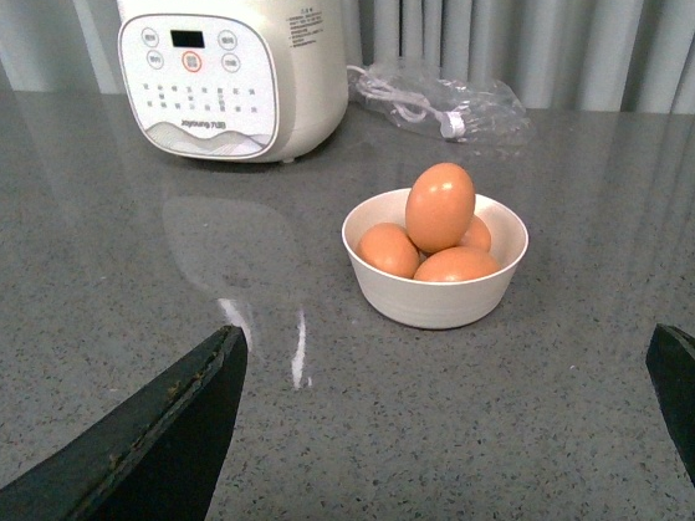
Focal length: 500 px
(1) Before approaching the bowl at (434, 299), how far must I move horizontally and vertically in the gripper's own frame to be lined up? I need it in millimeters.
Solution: Move the gripper 12 mm to the right and 105 mm down.
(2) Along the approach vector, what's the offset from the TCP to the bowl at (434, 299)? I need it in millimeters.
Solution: 147 mm along the approach axis.
